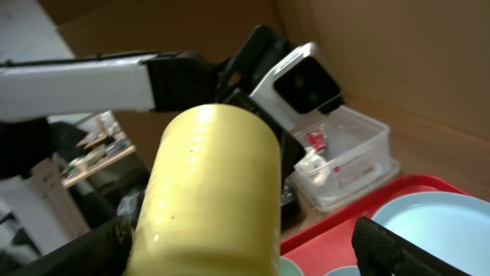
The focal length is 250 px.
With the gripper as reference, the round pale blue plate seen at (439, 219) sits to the right.
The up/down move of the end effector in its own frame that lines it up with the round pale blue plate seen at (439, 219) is 19.4 centimeters down.
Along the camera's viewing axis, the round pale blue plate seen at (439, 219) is 36.8 centimeters out.
